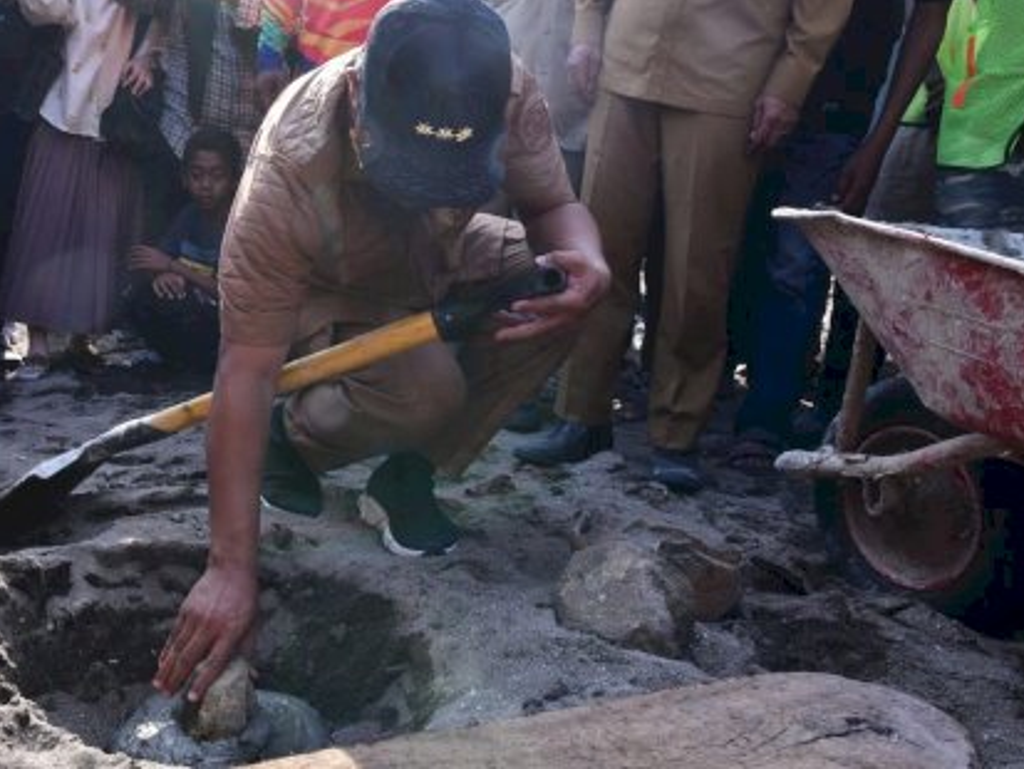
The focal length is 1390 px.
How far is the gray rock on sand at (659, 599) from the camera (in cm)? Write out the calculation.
Opposite edges: (555, 592), (741, 591)
Physical size ≈ 36.8 cm
Size in pixels = √((741 − 555)² + (592 − 591)²) = 186 px
Distance from the camera = focal length × physical size / size in pixels = 1390 × 36.8 / 186 = 275.0 cm
